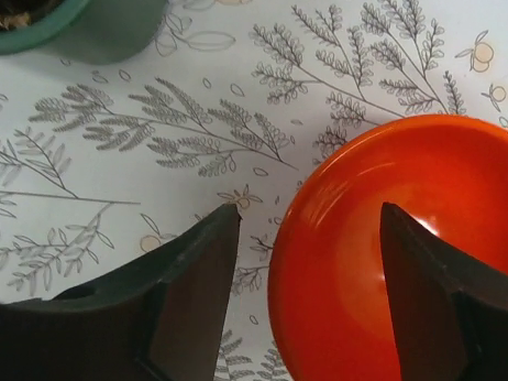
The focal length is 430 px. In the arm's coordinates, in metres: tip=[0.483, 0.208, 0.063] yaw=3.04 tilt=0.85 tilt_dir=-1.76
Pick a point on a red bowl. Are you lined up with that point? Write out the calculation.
Red bowl: pixel (462, 175)
Spot straight below the gripper: (308, 214)
Offset right in the picture ≈ 0.059 m
Offset up in the picture ≈ 0.013 m
Picture right, in the arm's axes = (cos(yaw), sin(yaw)) = (cos(3.04), sin(3.04)) = (-0.995, 0.101)
Picture up, in the arm's axes = (-sin(yaw), cos(yaw)) = (-0.101, -0.995)
Move = offset right × picture right + offset up × picture up = 0.059 × (-0.995, 0.101) + 0.013 × (-0.101, -0.995) = (-0.060, -0.007) m
Target = tip + move = (0.483, 0.208) + (-0.060, -0.007) = (0.423, 0.201) m
Distance to move = √((-0.060)² + (-0.007)²) = 0.060 m
Lined up (within 0.02 m)? 0.060 ≥ 0.02, so no
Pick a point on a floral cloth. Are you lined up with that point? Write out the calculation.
Floral cloth: pixel (328, 15)
Spot straight below the gripper: (308, 214)
Offset right in the picture ≈ 0.012 m
Offset up in the picture ≈ 0.082 m
Picture right, in the arm's axes = (cos(yaw), sin(yaw)) = (cos(3.04), sin(3.04)) = (-0.995, 0.101)
Picture up, in the arm's axes = (-sin(yaw), cos(yaw)) = (-0.101, -0.995)
Move = offset right × picture right + offset up × picture up = 0.012 × (-0.995, 0.101) + 0.082 × (-0.101, -0.995) = (-0.020, -0.080) m
Target = tip + move = (0.483, 0.208) + (-0.020, -0.080) = (0.463, 0.128) m
Distance to move = √((-0.020)² + (-0.080)²) = 0.082 m
Lined up (within 0.02 m)? 0.082 ≥ 0.02, so no
